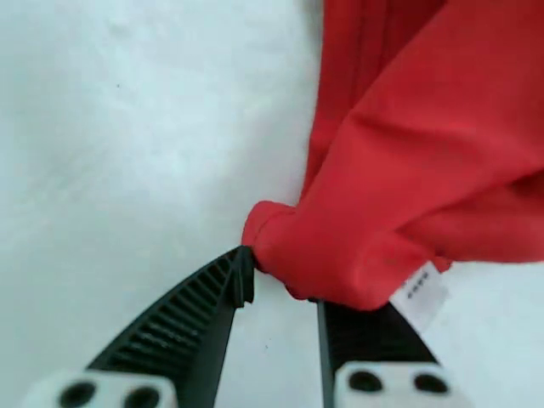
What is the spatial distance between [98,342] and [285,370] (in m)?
0.081

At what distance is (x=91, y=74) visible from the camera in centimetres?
13.2

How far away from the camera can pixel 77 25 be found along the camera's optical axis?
12.9 cm

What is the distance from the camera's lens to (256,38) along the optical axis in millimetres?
120

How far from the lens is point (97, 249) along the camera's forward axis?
15.2 centimetres

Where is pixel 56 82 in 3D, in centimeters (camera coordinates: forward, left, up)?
(13.5, 7.6, 4.3)

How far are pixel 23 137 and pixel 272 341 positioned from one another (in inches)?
4.79

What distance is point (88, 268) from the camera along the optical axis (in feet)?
0.509

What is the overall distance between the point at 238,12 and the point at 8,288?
0.148 metres

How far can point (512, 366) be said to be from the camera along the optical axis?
0.136 meters

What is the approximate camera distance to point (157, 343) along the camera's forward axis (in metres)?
0.088

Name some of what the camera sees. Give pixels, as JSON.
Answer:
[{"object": "red shirt", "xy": [408, 169]}]

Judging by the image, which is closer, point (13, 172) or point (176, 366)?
point (176, 366)

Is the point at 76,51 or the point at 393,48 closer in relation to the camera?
the point at 393,48

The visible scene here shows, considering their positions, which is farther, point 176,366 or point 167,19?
point 167,19

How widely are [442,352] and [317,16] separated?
12.1cm

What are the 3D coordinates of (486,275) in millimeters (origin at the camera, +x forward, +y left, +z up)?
(128, -71, -24)

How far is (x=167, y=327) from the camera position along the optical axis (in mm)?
93
